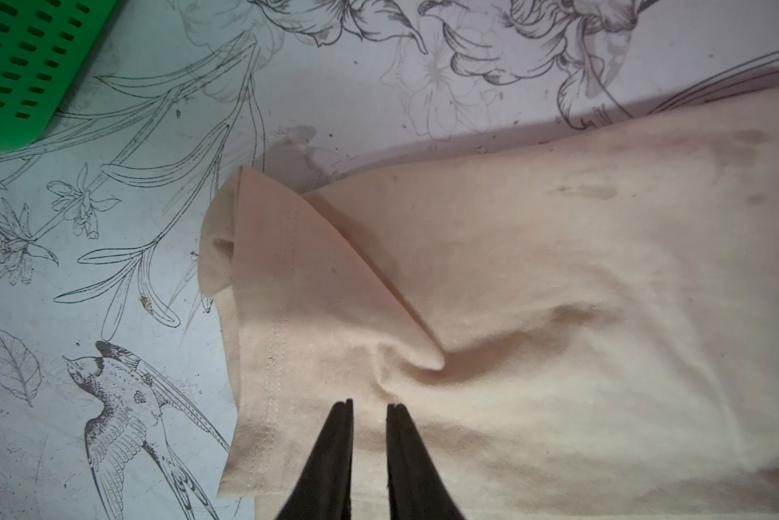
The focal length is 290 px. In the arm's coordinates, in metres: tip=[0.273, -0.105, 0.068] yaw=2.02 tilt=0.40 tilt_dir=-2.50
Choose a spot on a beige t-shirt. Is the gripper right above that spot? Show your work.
Beige t-shirt: pixel (559, 293)
Where the gripper would land: (379, 355)
Error right in the image ~ 0.079 m
Error up in the image ~ 0.031 m
Image right, in the arm's axes = (cos(yaw), sin(yaw)) = (cos(2.02), sin(2.02)) = (-0.434, 0.901)
Image up, in the arm's axes = (-sin(yaw), cos(yaw)) = (-0.901, -0.434)
Move = error right * image right + error up * image up = 0.079 * (-0.434, 0.901) + 0.031 * (-0.901, -0.434) = (-0.062, 0.058) m
New position = tip + move = (0.273, -0.105) + (-0.062, 0.058) = (0.211, -0.047) m
Length of the move = sqrt((-0.062)**2 + 0.058**2) = 0.085 m
Lined up (within 0.02 m)? 0.085 >= 0.02, so no
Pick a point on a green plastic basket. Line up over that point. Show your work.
Green plastic basket: pixel (31, 37)
Where the gripper would land: (379, 355)
Error right in the image ~ -0.149 m
Error up in the image ~ 0.136 m
Image right, in the arm's axes = (cos(yaw), sin(yaw)) = (cos(2.02), sin(2.02)) = (-0.434, 0.901)
Image up, in the arm's axes = (-sin(yaw), cos(yaw)) = (-0.901, -0.434)
Move = error right * image right + error up * image up = -0.149 * (-0.434, 0.901) + 0.136 * (-0.901, -0.434) = (-0.058, -0.193) m
New position = tip + move = (0.273, -0.105) + (-0.058, -0.193) = (0.215, -0.298) m
Length of the move = sqrt((-0.058)**2 + (-0.193)**2) = 0.202 m
Lined up before the move (within 0.02 m)? 0.202 >= 0.02, so no
